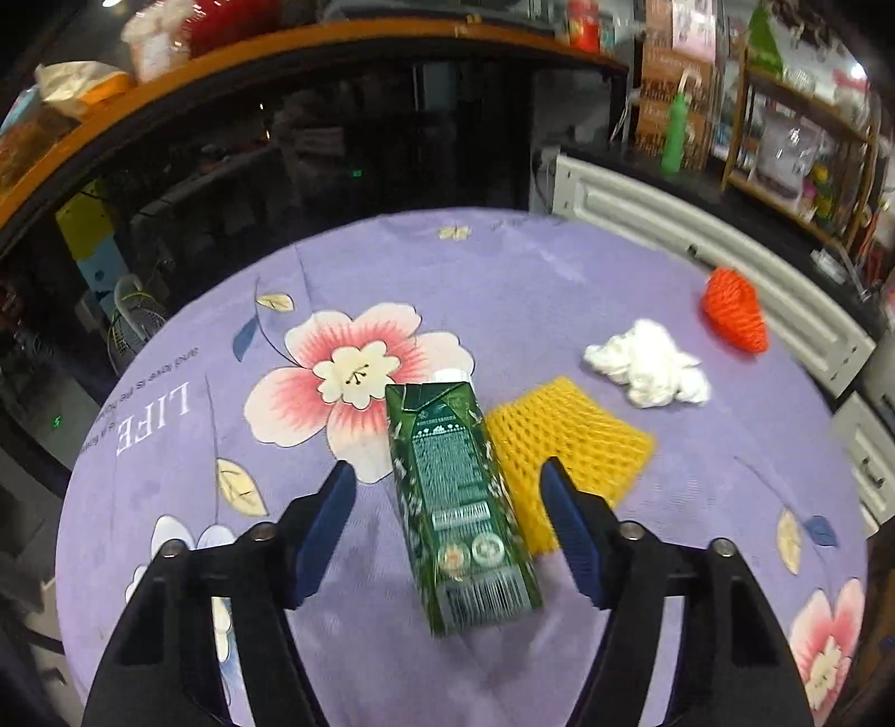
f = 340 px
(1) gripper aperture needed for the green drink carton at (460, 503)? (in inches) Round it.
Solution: 2 inches wide.
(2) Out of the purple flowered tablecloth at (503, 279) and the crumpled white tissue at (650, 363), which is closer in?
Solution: Looks like the crumpled white tissue.
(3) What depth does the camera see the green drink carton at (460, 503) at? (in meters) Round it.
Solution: The camera is 0.13 meters from the green drink carton at (460, 503).
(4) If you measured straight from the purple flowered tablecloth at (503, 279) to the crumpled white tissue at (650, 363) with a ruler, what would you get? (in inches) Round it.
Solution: I get 6 inches.
